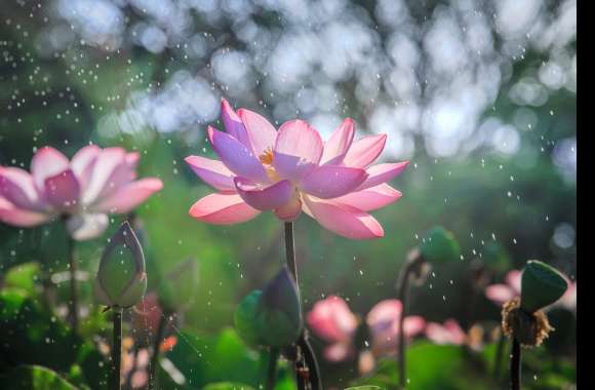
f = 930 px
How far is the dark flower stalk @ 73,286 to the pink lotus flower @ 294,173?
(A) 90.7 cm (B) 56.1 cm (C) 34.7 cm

C

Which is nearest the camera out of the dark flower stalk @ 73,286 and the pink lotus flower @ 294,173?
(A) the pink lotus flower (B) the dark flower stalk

A

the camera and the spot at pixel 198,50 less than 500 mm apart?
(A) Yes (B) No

B

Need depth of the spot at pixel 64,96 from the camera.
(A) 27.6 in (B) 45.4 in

B

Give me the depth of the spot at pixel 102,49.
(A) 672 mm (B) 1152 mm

B

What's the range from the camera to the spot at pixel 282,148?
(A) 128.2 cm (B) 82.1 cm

B

